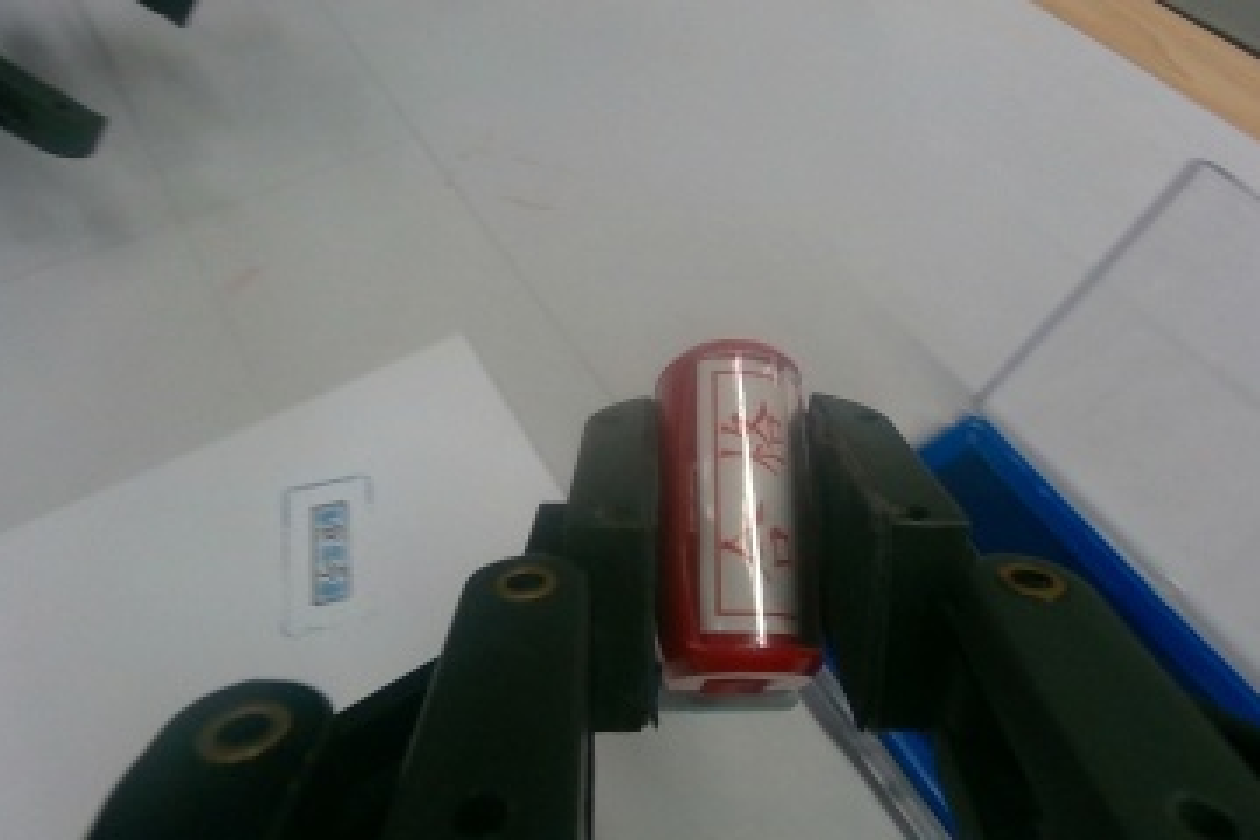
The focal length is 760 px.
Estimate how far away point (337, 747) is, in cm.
6.0
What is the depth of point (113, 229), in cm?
27.1
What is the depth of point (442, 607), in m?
0.199
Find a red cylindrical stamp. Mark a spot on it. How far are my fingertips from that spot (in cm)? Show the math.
Where the fingertips would meet: pixel (723, 463), depth ~ 11.2 cm
Red cylindrical stamp: pixel (740, 649), depth ~ 8.4 cm
Ahead = object depth - fingertip depth = 8.4 - 11.2 = -2.8 cm
Right of the fingertips ~ 0.0 cm
Down from the fingertips ~ 1.9 cm
Total distance = sqrt(ahead**2 + right**2 + down**2) = sqrt((-2.8)**2 + 0.0**2 + 1.9**2) = 3.4 cm
